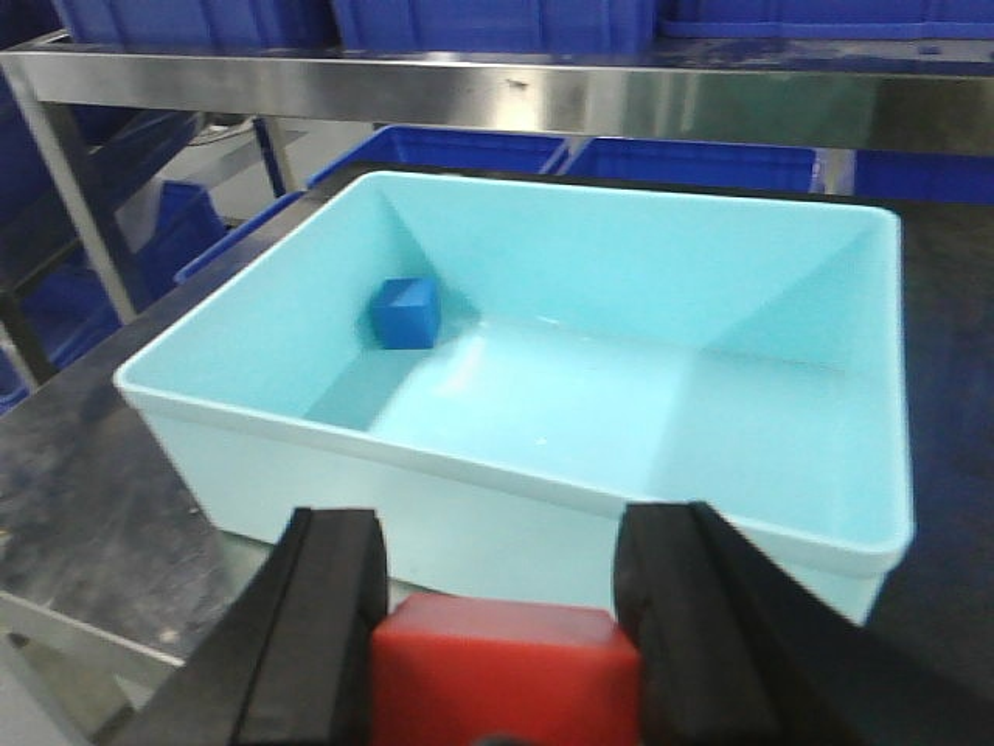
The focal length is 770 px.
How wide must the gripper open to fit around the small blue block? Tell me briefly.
4.7 cm wide.
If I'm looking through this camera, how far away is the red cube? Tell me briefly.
Somewhere near 9.5 cm.
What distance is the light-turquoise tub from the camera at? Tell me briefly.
About 30.5 cm.
